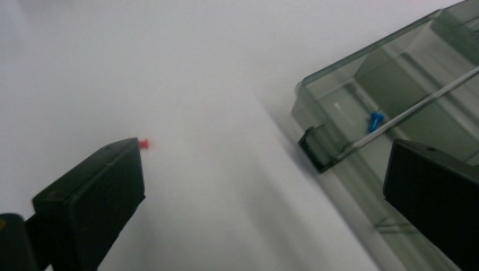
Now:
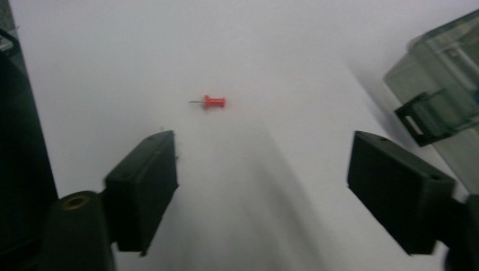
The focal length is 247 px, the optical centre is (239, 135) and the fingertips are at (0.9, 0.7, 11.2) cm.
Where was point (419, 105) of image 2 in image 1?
[310, 138]
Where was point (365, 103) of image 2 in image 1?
[276, 136]
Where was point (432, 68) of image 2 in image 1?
[311, 107]
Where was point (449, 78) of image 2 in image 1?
[322, 115]
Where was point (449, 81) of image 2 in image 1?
[323, 118]
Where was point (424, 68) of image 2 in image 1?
[307, 107]
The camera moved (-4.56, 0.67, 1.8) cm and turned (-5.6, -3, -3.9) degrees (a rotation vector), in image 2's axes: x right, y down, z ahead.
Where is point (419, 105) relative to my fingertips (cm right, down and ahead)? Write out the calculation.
Same point in image 1: (310, 138)
Lens distortion: small
Corrected for the turn = (310, 138) rotated by (5.6, 3, 3.9) degrees = (325, 119)
Parallax in x = 325 - 419 = -94 px
Pixels from centre = 325 - 239 = 86 px
Depth = (focal length * move right - pixels from centre * move ahead) / parallax = (247 * (-4.56) - 86 * 1.8) / (-94) = (-1126.32 - 154.8) / (-94) = -1281.12 / (-94) = 13.6 cm
Right of the camera ~ 10.1 cm
Down from the camera ~ -1.7 cm
Offset = (right, down, depth) - fingertips = (10.1, -1.7, 13.6) - (0.9, 0.7, 11.2) = (9.2, -2.4, 2.4) cm
Would the fingertips close on that exact spot? no
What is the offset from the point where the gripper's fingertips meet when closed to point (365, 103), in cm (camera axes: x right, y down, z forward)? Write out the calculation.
Same point in image 1: (276, 136)
Lens distortion: small
Corrected for the turn = (276, 136) rotated by (5.6, 3, 3.9) degrees = (290, 115)
Parallax in x = 290 - 365 = -75 px
Pixels from centre = 290 - 239 = 51 px
Depth = (focal length * move right - pixels from centre * move ahead) / parallax = (247 * (-4.56) - 51 * 1.8) / (-75) = (-1126.32 - 91.8) / (-75) = -1218.12 / (-75) = 16.2 cm
Right of the camera = (x - centre x) * depth / focal length = (365 - 239) * 16.2 / 247 = 8.3 cm
Down from the camera = (y - centre y) * depth / focal length = (103 - 135) * 16.2 / 247 = -2.1 cm
Offset = (right, down, depth) - fingertips = (8.3, -2.1, 16.2) - (0.9, 0.7, 11.2) = (7.4, -2.8, 5.0) cm
Would the fingertips close on that exact spot? no
